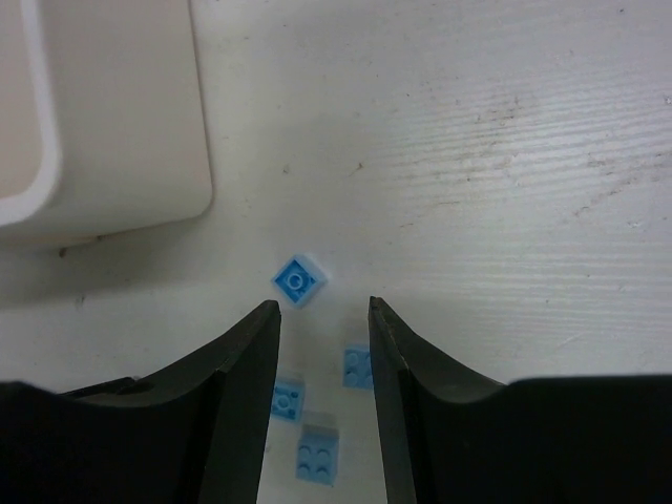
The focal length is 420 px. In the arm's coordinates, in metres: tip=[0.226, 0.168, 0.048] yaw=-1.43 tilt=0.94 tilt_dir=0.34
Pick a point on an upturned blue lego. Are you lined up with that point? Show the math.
Upturned blue lego: pixel (299, 280)
Going straight down, the gripper lands at: (343, 302)
Offset right in the image ≈ -0.017 m
Offset up in the image ≈ 0.009 m
Image right, in the arm's axes = (cos(yaw), sin(yaw)) = (cos(-1.43), sin(-1.43)) = (0.140, -0.990)
Image up, in the arm's axes = (-sin(yaw), cos(yaw)) = (0.990, 0.140)
Move = offset right * image right + offset up * image up = -0.017 * (0.140, -0.990) + 0.009 * (0.990, 0.140) = (0.007, 0.018) m
Target = tip + move = (0.226, 0.168) + (0.007, 0.018) = (0.233, 0.186) m
Distance to move = sqrt(0.007^2 + 0.018^2) = 0.019 m
Lined up (within 0.02 m)? 0.019 < 0.02, so yes
